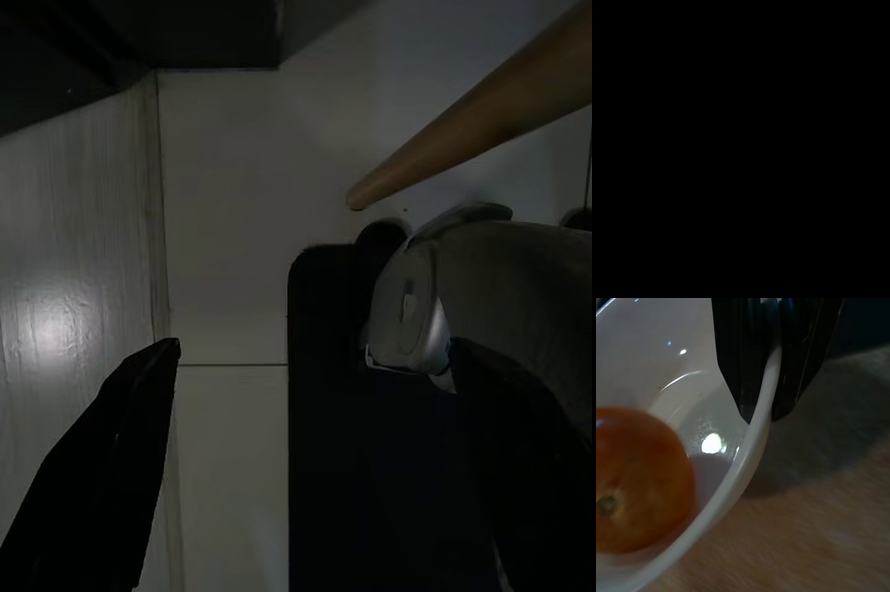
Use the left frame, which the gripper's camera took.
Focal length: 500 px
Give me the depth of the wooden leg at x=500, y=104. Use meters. 0.174 meters or so.
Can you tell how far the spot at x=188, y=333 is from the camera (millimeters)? About 549 millimeters.
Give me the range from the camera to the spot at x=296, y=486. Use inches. It's roughly 22.8 inches from the lens.
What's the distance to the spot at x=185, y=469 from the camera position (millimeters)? Depth: 574 millimeters.
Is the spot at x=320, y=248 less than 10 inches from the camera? no
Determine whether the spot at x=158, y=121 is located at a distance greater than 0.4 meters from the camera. yes
